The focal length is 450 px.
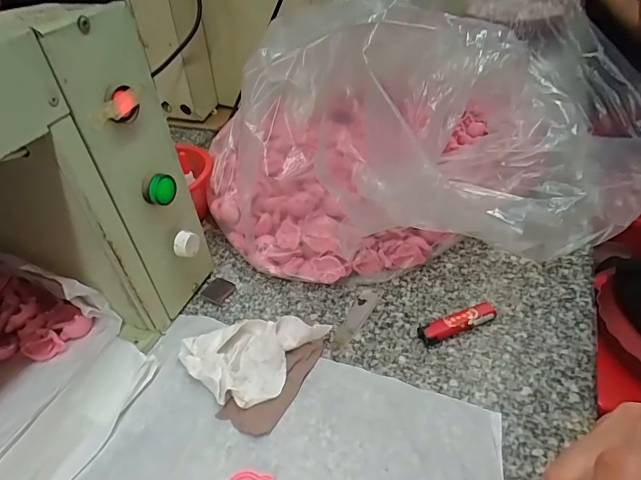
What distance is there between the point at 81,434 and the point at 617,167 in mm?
641

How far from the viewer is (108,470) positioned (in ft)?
1.16

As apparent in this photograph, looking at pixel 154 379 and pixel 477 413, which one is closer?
pixel 477 413

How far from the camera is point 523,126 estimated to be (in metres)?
0.55

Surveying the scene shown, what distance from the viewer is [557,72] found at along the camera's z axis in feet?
2.25

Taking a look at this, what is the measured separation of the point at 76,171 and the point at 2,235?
0.562ft

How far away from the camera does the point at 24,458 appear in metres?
0.35

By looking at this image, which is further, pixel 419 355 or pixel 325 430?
pixel 419 355

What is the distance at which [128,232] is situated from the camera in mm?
390

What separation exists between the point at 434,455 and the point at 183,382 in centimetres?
22.4

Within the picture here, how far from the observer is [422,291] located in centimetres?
46.8

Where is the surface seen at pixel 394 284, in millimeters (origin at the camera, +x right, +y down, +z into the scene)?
(79, 47, 478)

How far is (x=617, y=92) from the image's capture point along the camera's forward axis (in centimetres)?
62.2

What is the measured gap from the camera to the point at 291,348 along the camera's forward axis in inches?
15.65

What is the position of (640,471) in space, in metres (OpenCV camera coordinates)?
(0.098, 0.071, 0.139)

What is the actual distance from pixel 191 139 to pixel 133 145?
45.9 centimetres

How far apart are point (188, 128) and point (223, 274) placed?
1.325 feet

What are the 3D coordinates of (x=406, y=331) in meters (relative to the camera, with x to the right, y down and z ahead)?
(0.081, 0.087, 0.431)

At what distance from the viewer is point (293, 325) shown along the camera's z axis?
398 millimetres

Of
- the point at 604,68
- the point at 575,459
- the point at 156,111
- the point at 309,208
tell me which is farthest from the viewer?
the point at 604,68

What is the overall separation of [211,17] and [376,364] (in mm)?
634

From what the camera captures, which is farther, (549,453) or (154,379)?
(154,379)

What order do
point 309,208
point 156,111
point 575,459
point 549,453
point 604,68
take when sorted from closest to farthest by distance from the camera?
point 575,459, point 549,453, point 156,111, point 309,208, point 604,68
